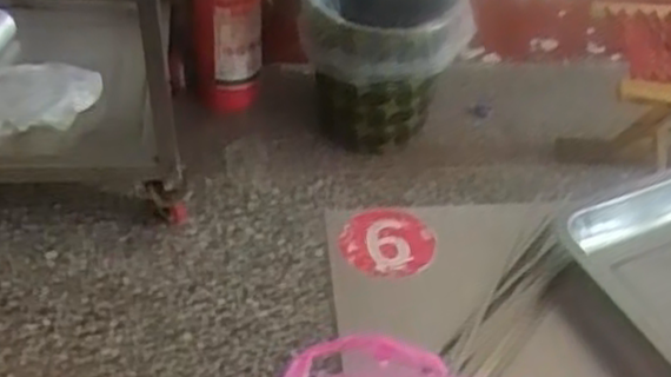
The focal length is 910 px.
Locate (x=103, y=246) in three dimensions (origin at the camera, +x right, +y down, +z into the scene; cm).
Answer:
(-33.5, 8.4, 133.2)

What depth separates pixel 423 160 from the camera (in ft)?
4.848

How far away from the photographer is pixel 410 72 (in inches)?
54.92

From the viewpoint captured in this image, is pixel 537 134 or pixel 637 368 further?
pixel 537 134

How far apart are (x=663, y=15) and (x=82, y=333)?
3.078 feet

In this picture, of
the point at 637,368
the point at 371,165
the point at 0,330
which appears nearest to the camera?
the point at 637,368

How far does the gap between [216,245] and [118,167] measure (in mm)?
187

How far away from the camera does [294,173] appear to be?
4.705 feet

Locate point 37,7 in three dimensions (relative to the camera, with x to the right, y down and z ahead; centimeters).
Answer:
(-46.7, -28.3, 144.6)

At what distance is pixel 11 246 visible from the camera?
4.393 ft

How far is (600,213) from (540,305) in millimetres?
103

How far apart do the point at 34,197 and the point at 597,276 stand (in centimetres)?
91.6

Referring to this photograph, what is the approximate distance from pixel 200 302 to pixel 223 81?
1.463ft

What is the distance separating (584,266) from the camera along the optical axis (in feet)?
2.316

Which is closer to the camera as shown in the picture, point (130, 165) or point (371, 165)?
point (130, 165)

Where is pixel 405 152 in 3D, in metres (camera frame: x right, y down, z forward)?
(0.114, -0.058, 1.478)

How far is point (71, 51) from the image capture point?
1.526 metres

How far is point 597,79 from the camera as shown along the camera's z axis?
1695 mm

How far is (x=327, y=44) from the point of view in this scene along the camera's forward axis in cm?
141.6

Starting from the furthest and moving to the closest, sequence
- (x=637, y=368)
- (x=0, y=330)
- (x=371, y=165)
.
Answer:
1. (x=371, y=165)
2. (x=0, y=330)
3. (x=637, y=368)

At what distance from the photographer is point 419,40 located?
1354 millimetres

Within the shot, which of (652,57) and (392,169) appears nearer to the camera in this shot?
(652,57)

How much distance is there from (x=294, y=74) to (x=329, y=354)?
3.948ft
